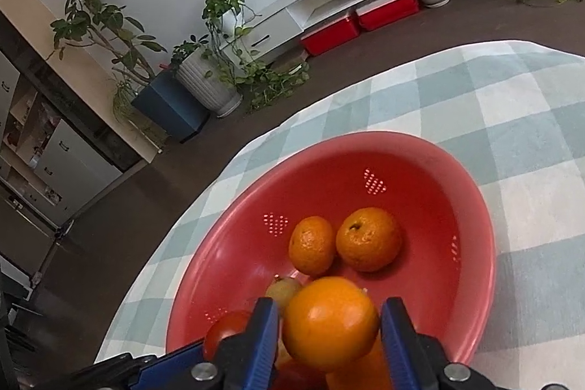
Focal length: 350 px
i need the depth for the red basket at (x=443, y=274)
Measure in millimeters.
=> 173 millimetres
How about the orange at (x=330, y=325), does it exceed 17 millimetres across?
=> yep
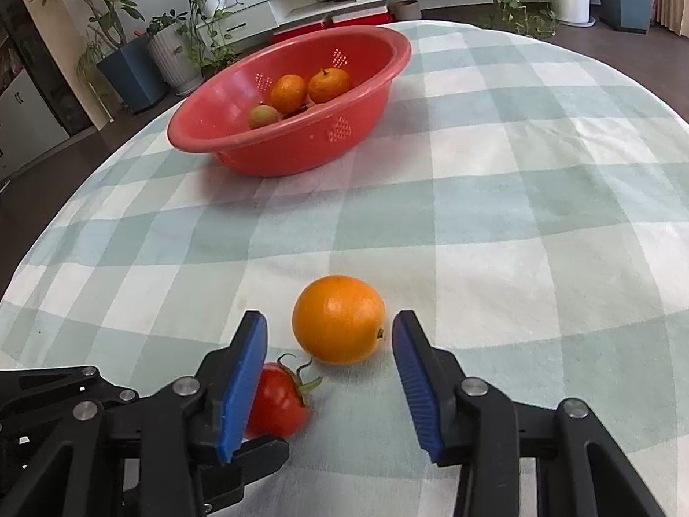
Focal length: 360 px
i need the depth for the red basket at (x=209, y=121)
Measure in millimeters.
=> 289 millimetres
